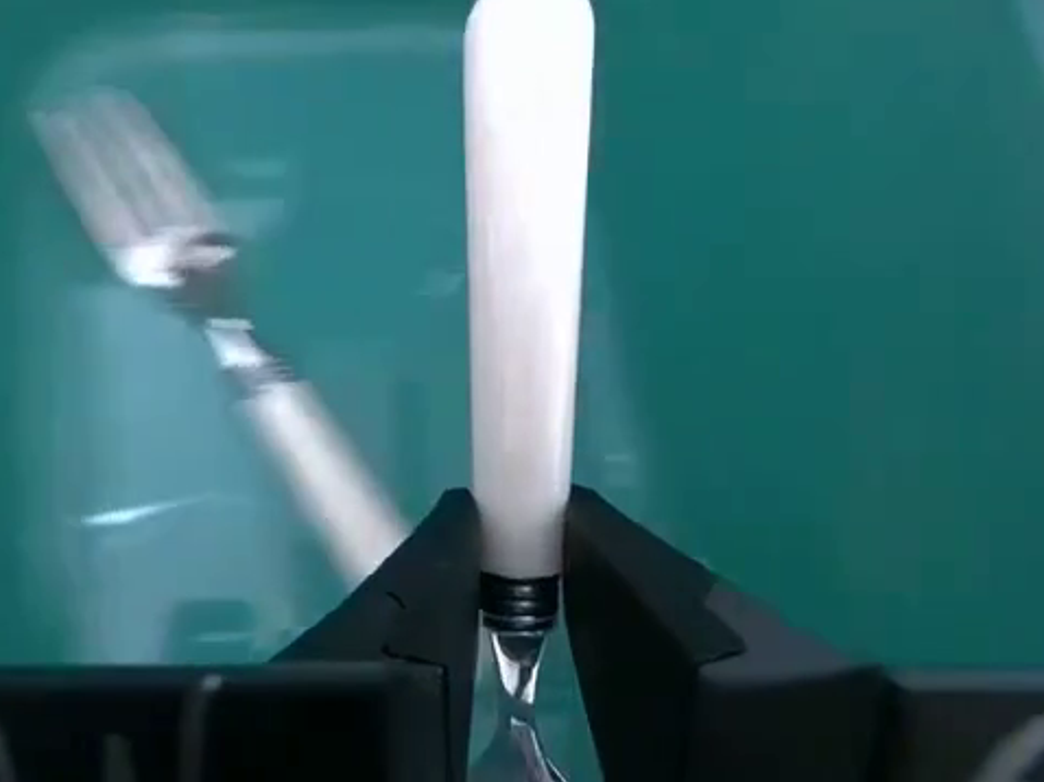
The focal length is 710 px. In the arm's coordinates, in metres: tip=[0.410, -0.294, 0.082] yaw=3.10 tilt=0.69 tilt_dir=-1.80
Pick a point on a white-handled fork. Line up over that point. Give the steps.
White-handled fork: pixel (529, 258)
Spot straight below the gripper: (527, 516)
Error right in the picture ≈ -0.008 m
Error up in the picture ≈ 0.025 m
Picture right, in the arm's axes = (cos(yaw), sin(yaw)) = (cos(3.10), sin(3.10)) = (-0.999, 0.042)
Picture up, in the arm's axes = (-sin(yaw), cos(yaw)) = (-0.042, -0.999)
Move = error right * picture right + error up * picture up = -0.008 * (-0.999, 0.042) + 0.025 * (-0.042, -0.999) = (0.007, -0.025) m
Goal = tip + move = (0.410, -0.294) + (0.007, -0.025) = (0.417, -0.319) m
Length of the move = sqrt(0.007^2 + (-0.025)^2) = 0.026 m
Lined up before the move (within 0.02 m)? 0.026 >= 0.02, so no
